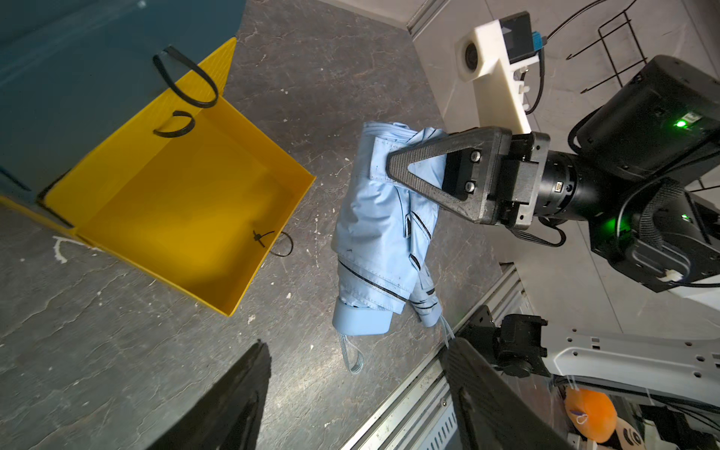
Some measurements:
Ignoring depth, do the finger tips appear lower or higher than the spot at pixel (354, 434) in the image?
Higher

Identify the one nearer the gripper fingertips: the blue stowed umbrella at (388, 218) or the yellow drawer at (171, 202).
The blue stowed umbrella

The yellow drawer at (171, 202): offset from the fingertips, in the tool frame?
21.7 cm left / 3.1 cm down / 20.4 cm forward

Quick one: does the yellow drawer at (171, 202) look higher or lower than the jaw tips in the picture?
Higher

